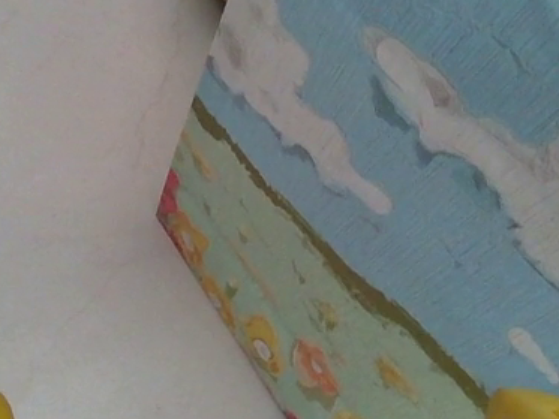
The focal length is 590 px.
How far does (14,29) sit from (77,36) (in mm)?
43

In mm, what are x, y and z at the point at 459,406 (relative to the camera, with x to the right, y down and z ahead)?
(68, 75, 228)

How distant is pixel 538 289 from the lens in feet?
0.59

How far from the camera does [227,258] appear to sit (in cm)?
31.4

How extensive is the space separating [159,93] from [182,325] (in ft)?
0.56

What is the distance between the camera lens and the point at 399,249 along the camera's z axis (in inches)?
8.42

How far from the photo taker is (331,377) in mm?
285

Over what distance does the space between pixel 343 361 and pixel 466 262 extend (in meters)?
0.10

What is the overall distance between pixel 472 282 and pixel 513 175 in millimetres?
43

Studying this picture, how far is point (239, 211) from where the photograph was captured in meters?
0.29

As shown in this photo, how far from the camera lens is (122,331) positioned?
1.072 ft

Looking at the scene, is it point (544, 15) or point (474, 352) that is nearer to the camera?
point (544, 15)

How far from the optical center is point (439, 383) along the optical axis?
230 mm

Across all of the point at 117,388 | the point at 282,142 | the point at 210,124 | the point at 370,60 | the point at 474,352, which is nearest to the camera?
the point at 370,60

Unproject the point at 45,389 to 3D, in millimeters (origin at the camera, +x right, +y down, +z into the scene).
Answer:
(-121, 93, 297)

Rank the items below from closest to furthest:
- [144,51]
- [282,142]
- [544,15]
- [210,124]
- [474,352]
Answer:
[544,15] < [474,352] < [282,142] < [210,124] < [144,51]

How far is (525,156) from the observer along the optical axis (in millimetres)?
165

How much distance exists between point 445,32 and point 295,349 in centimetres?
18.3

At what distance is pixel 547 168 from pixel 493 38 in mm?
38

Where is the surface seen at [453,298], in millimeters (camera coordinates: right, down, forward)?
(59, 31, 207)

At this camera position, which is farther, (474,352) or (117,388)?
(117,388)

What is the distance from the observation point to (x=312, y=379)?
0.980 feet

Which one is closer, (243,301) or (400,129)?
(400,129)
